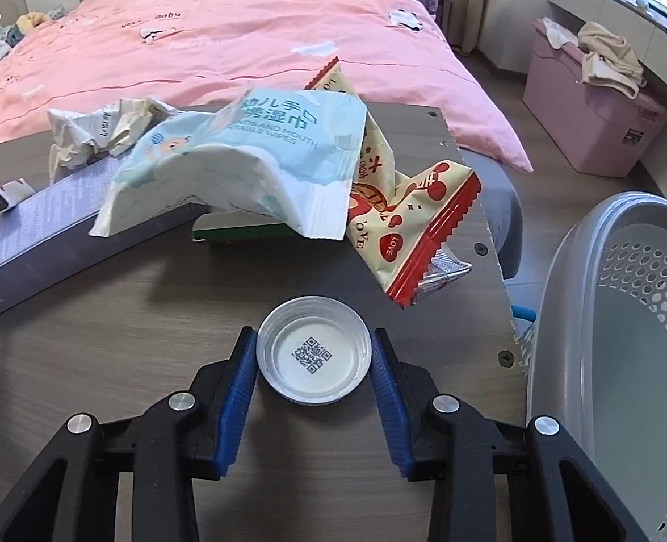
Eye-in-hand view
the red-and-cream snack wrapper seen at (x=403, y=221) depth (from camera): 0.098 m.
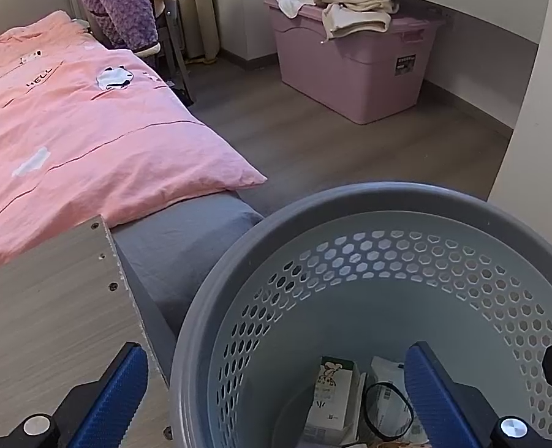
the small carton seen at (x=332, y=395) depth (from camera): 0.336 m.
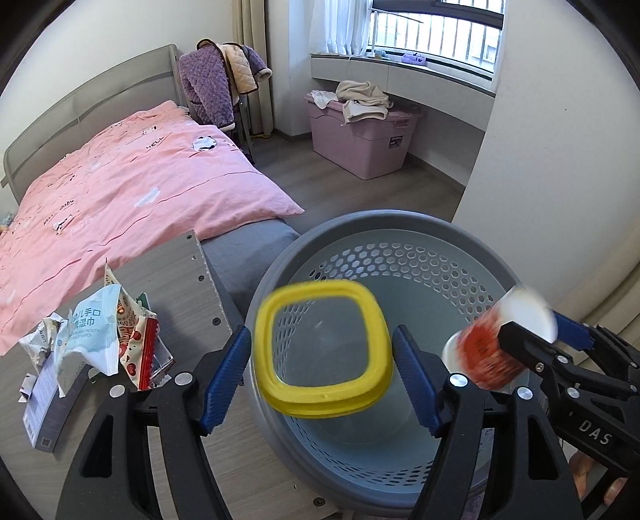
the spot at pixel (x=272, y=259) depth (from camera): 0.439 m.
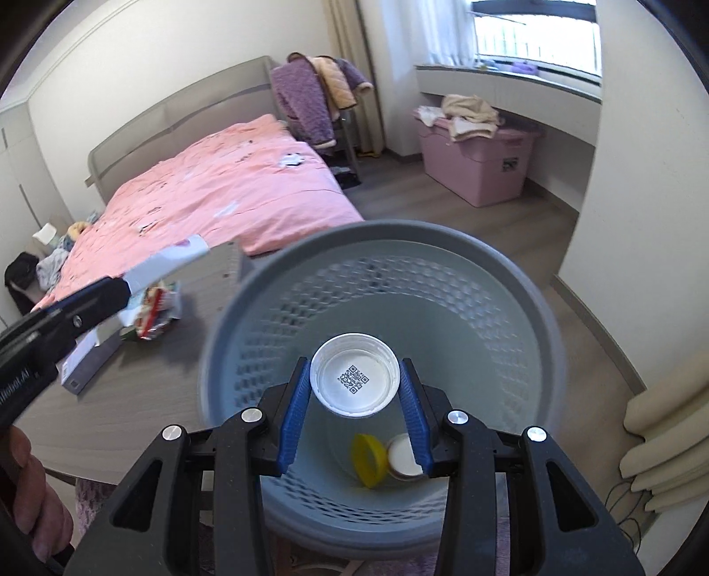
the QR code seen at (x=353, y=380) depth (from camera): 0.121 m.
